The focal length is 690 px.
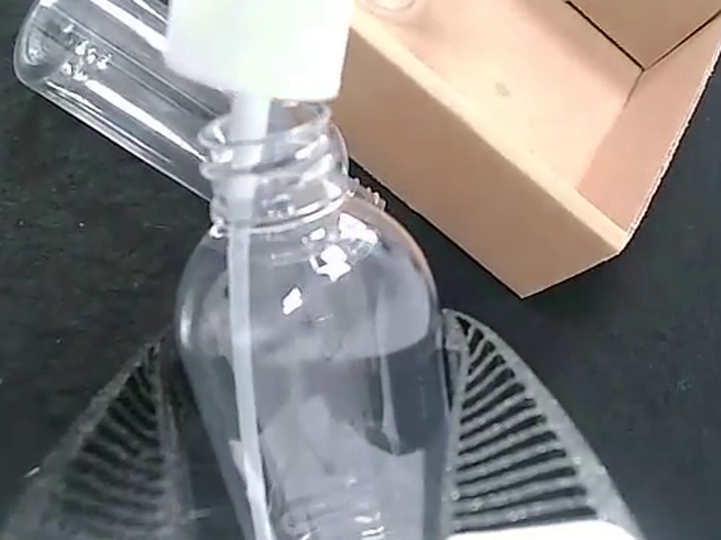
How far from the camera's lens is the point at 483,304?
246mm

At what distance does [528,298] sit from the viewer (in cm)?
25.5

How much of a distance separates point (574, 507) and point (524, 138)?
0.214m

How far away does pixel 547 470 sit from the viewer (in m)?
0.096

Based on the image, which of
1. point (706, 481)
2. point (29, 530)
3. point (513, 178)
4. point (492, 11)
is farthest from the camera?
point (492, 11)

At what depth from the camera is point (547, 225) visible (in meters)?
0.215

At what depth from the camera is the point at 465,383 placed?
0.117m

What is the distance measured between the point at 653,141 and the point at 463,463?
19.3cm

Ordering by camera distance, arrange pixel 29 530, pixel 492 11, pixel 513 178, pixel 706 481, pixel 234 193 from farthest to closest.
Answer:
pixel 492 11
pixel 706 481
pixel 513 178
pixel 234 193
pixel 29 530

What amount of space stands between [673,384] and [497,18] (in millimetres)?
168

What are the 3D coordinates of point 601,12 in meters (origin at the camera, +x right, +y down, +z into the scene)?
(0.110, -0.117, 0.314)

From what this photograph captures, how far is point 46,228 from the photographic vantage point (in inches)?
7.86

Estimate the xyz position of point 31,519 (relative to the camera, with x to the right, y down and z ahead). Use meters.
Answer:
(-0.041, 0.031, 0.087)

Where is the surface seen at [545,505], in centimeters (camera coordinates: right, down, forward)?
(2.4, 3.1, 9.2)

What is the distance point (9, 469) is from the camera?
177mm

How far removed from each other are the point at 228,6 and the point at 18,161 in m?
0.142

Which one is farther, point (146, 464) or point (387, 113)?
point (387, 113)

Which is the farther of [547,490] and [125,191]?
[125,191]

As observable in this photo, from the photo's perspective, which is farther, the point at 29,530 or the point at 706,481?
the point at 706,481

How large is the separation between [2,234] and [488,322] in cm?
15.8

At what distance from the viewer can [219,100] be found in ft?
0.713

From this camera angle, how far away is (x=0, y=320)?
18.7 centimetres

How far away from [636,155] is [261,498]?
19.6 cm
